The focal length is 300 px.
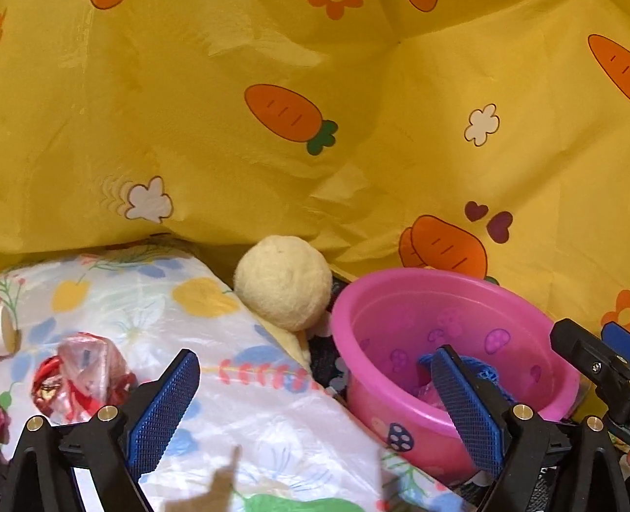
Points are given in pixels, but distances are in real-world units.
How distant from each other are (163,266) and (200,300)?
3.37 inches

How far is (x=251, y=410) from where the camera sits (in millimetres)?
215

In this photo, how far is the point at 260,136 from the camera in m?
0.440

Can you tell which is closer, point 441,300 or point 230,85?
point 441,300

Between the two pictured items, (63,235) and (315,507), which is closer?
(315,507)

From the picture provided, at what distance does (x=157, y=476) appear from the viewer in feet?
0.468

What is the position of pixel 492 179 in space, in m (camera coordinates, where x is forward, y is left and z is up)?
(0.359, -0.251, 0.112)

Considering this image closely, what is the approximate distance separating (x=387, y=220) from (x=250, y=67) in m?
0.347

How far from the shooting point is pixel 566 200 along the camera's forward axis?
0.971 feet

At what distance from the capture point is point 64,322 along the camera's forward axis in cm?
24.2

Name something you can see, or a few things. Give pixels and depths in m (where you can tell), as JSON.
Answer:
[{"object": "bowl", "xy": [417, 297], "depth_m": 0.340}, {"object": "yellow carrot-print cloth", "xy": [271, 106], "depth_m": 0.419}, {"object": "crumpled red-and-clear wrapper", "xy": [80, 380]}, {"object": "cream fuzzy ball", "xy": [283, 282], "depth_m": 0.382}]

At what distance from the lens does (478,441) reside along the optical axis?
0.065 metres

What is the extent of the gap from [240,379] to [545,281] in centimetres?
42.6

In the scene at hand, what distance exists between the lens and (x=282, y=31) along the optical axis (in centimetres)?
35.8

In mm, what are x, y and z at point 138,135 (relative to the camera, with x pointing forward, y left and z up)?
(276, 201, 140)

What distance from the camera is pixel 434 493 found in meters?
0.154

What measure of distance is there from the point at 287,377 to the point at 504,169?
0.383m

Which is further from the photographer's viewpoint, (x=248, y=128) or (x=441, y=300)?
(x=248, y=128)
